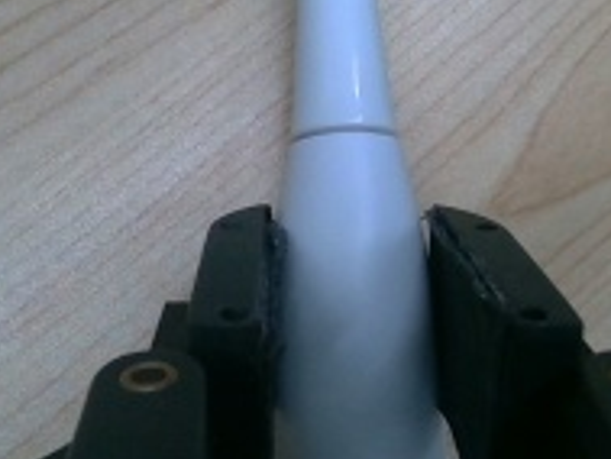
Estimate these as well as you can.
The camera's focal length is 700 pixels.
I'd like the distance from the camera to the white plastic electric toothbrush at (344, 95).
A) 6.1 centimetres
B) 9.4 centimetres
B) 9.4 centimetres
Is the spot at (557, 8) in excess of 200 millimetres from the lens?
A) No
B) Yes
A) No
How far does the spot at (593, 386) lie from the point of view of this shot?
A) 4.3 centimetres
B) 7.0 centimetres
B) 7.0 centimetres
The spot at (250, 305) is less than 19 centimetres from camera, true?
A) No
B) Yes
B) Yes
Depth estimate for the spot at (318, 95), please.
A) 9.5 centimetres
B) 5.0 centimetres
A) 9.5 centimetres
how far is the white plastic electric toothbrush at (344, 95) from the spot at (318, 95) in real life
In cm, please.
0.3 centimetres.
